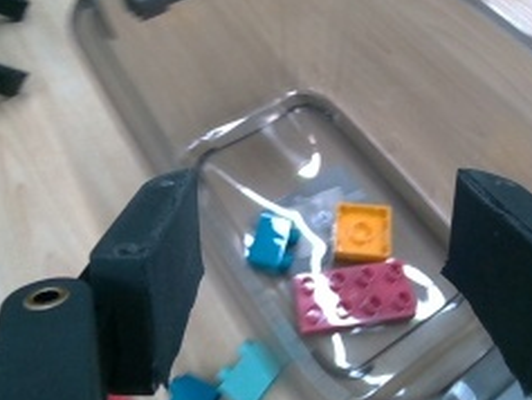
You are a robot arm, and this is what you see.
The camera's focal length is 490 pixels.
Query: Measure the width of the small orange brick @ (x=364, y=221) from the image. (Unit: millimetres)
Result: 32 millimetres
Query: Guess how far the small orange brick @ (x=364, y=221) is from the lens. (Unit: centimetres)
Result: 28.6 centimetres
